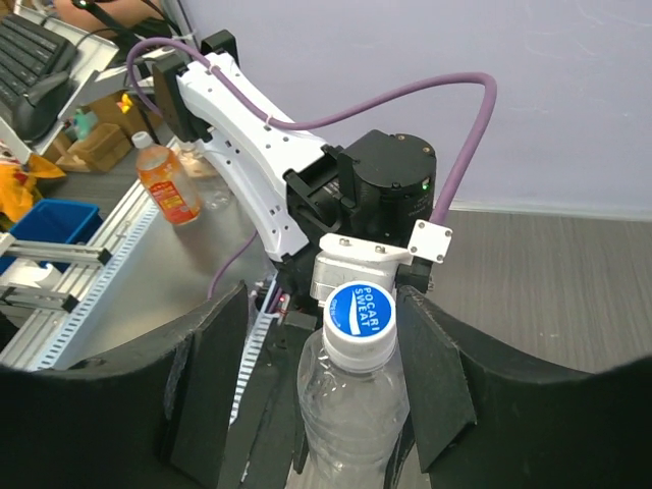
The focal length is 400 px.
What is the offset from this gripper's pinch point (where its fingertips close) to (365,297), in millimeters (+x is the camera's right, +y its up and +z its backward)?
(18, -4, -11)

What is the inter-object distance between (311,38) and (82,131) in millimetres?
2424

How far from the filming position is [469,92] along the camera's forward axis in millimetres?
656

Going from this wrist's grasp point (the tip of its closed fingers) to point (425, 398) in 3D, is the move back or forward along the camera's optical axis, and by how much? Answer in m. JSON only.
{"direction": "back", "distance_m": 0.047}

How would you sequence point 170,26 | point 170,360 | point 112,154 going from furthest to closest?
1. point 112,154
2. point 170,26
3. point 170,360

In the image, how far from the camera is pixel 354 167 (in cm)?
26.7

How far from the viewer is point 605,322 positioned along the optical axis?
57.7 cm

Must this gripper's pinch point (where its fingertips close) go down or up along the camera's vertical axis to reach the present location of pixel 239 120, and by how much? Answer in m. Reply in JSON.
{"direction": "up", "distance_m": 0.137}

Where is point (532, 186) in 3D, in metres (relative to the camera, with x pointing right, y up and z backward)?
(0.394, 0.110, -0.764)

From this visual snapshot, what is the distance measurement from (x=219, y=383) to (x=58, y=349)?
0.769m

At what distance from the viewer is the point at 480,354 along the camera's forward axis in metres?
0.081

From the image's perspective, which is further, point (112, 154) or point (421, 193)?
point (112, 154)

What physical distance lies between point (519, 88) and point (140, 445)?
714 mm

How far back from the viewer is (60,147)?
247.5 centimetres

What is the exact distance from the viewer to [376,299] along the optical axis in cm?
15.9

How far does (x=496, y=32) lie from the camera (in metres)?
0.577

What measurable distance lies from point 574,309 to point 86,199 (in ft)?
8.372

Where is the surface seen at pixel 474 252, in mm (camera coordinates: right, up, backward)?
(257, -14, -697)

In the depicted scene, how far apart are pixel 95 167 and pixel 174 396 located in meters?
2.832

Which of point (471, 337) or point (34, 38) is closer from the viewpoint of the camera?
point (471, 337)

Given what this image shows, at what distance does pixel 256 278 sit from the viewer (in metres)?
0.743

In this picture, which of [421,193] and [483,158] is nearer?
[421,193]

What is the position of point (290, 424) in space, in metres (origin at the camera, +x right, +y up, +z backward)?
(-0.051, -0.253, -0.556)

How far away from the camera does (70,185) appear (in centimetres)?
247.2

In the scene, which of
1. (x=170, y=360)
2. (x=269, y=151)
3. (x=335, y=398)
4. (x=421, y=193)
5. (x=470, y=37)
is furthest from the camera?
(x=470, y=37)

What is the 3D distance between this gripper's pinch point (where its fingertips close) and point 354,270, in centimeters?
5.5

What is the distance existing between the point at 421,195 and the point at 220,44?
0.300 meters
